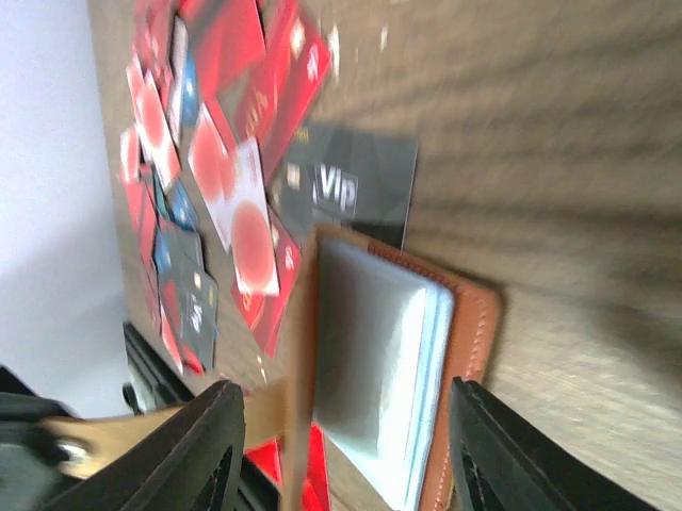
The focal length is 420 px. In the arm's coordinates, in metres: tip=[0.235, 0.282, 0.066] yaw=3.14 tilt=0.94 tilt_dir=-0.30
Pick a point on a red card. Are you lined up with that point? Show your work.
Red card: pixel (261, 311)
Spot straight below the gripper: (485, 346)
Error right in the image ≈ -0.152 m
Error up in the image ≈ -0.030 m, ignoring height (the point only appears above the landing spot because of the viewpoint)
Image right, in the arm's axes = (cos(yaw), sin(yaw)) = (cos(3.14), sin(3.14)) = (-1.000, 0.002)
Image up, in the arm's axes = (-sin(yaw), cos(yaw)) = (-0.002, -1.000)
Move = error right · image right + error up · image up = -0.152 · (-1.000, 0.002) + (-0.030) · (-0.002, -1.000) = (0.152, 0.030) m
Target = tip + move = (0.235, 0.282) + (0.152, 0.030) = (0.387, 0.312) m
Distance to move = √(0.152² + 0.030²) = 0.155 m
Lined up (within 0.02 m)? 0.155 ≥ 0.02, so no
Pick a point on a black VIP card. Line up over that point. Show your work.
Black VIP card: pixel (342, 176)
Spot straight below the gripper: (485, 346)
Error right in the image ≈ -0.072 m
Error up in the image ≈ 0.051 m
Image right, in the arm's axes = (cos(yaw), sin(yaw)) = (cos(3.14), sin(3.14)) = (-1.000, 0.002)
Image up, in the arm's axes = (-sin(yaw), cos(yaw)) = (-0.002, -1.000)
Move = error right · image right + error up · image up = -0.072 · (-1.000, 0.002) + 0.051 · (-0.002, -1.000) = (0.072, -0.051) m
Target = tip + move = (0.235, 0.282) + (0.072, -0.051) = (0.307, 0.231) m
Distance to move = √(0.072² + (-0.051)²) = 0.088 m
Lined up before moving (within 0.02 m)? 0.088 ≥ 0.02, so no
